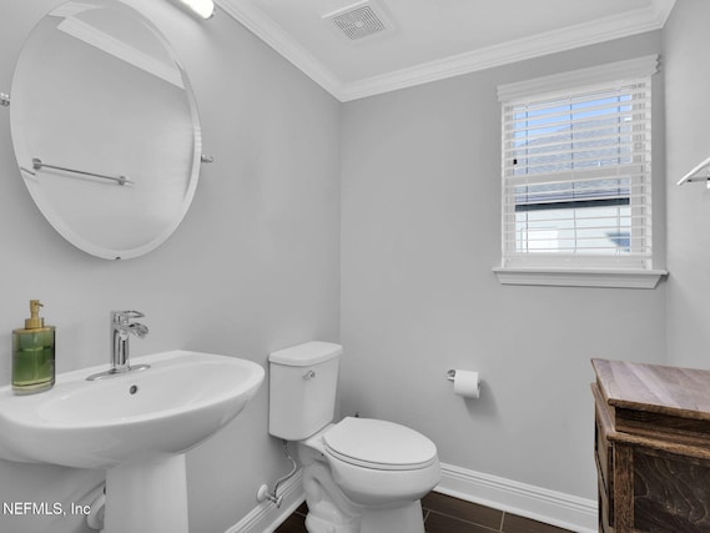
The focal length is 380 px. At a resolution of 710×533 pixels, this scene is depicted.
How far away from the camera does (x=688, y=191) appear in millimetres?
1369

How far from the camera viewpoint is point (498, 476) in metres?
1.94

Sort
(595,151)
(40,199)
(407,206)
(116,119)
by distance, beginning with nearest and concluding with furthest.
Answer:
(40,199), (116,119), (595,151), (407,206)

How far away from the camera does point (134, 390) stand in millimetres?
1076

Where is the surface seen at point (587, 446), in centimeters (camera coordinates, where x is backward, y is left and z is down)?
(-176, -108, 84)

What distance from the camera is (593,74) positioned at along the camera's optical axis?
1.76 metres

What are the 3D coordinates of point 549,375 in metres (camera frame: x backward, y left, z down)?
(-1.84, -0.95, 0.53)

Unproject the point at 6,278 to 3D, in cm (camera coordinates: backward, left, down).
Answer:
(-92, 86, 3)

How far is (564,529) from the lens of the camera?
1.76 meters

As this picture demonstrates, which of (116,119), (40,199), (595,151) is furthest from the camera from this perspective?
(595,151)

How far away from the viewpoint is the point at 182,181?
4.39ft

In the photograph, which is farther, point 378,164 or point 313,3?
point 378,164

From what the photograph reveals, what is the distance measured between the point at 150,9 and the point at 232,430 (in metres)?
1.58

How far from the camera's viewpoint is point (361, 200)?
232cm

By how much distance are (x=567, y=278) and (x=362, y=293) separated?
1.10 metres

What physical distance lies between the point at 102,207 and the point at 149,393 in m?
0.57

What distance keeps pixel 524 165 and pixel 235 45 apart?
58.3 inches

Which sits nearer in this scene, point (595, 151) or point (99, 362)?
point (99, 362)

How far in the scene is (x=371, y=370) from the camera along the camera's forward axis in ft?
7.45

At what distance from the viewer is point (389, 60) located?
205cm

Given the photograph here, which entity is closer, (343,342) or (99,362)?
(99,362)

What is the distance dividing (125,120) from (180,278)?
0.54 m

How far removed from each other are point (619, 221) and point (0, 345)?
2.29 m
